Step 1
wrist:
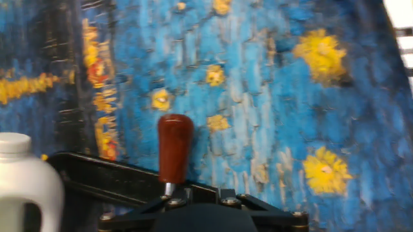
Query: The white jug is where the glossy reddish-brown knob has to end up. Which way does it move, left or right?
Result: left
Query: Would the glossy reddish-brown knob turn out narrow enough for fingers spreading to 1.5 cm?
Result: No
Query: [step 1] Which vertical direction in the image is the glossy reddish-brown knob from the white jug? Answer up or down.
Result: up
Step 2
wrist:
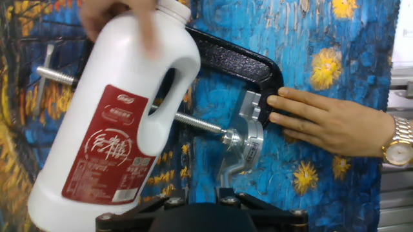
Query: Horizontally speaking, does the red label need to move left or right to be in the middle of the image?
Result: right
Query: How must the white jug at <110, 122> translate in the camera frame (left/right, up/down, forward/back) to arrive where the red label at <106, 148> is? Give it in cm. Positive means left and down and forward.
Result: [+0.7, +2.8, +0.7]
